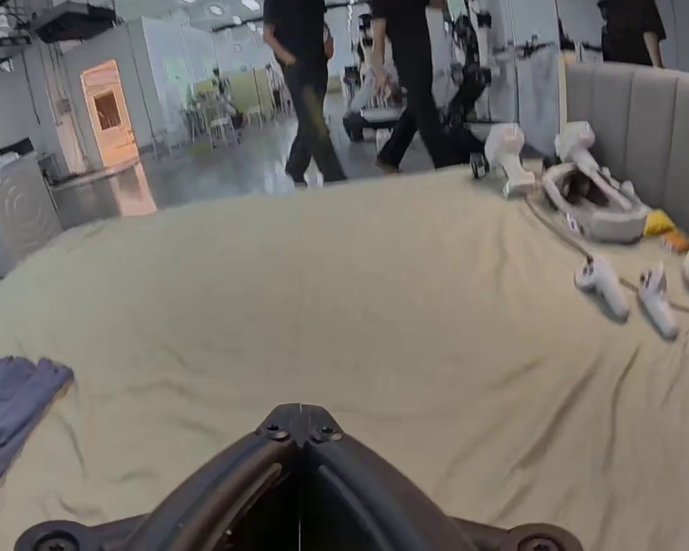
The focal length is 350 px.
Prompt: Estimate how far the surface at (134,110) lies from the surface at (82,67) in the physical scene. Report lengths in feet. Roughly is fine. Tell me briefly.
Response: About 6 feet.

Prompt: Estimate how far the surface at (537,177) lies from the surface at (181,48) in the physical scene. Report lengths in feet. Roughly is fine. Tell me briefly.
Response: About 25 feet.

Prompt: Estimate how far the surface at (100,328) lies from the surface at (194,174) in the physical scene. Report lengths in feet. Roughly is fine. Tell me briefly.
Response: About 12 feet.

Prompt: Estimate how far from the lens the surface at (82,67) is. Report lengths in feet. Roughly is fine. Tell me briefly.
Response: It's 17 feet away.

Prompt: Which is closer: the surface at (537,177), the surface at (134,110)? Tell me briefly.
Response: The surface at (537,177) is closer.

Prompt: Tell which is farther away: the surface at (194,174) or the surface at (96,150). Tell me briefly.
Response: The surface at (96,150) sits farther back.

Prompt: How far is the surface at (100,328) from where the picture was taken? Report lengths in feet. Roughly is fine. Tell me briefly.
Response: That's 2 feet.

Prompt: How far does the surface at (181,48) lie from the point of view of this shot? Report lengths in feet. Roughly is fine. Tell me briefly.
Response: Estimated at 19 feet.

